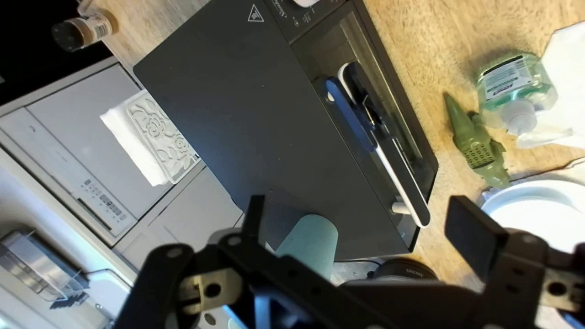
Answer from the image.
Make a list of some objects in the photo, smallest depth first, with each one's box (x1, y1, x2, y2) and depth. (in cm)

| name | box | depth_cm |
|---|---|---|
| blue and white tongs | [326, 62, 431, 228] | 30.7 |
| black toaster oven | [134, 0, 438, 260] | 33.7 |
| green soap bottle | [476, 52, 558, 135] | 35.8 |
| white paper towel | [517, 21, 585, 148] | 39.7 |
| green soap bottle | [444, 93, 510, 188] | 45.7 |
| white plate | [482, 180, 585, 253] | 47.8 |
| black round lid | [52, 21, 84, 52] | 53.4 |
| small spice jar | [52, 11, 116, 52] | 53.5 |
| white paper towel | [100, 90, 200, 186] | 56.5 |
| black round lid | [372, 258, 437, 279] | 66.1 |
| white dishwasher | [0, 65, 172, 247] | 125.8 |
| metal dish rack | [0, 231, 89, 302] | 129.7 |

